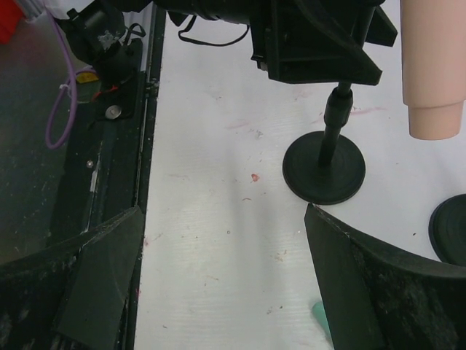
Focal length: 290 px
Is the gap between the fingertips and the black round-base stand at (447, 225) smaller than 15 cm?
No.

